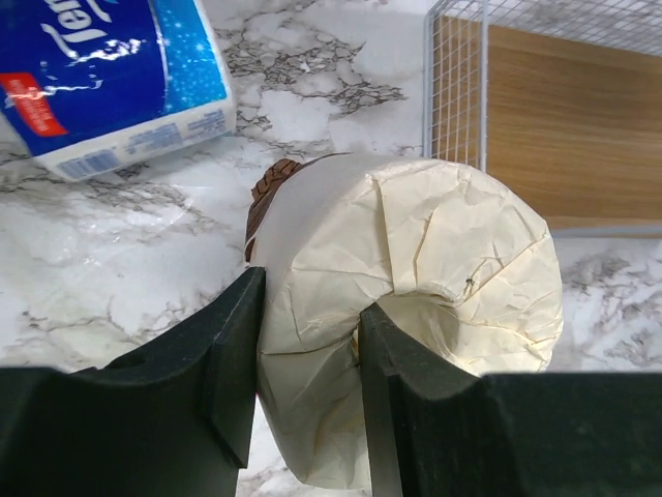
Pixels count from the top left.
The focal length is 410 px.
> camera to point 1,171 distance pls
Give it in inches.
10.8in
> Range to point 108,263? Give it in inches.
11.6in
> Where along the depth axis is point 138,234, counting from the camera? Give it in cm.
30.0cm
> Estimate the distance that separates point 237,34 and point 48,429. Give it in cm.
33.9cm
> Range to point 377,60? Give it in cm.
34.6cm
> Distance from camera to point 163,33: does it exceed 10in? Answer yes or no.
no
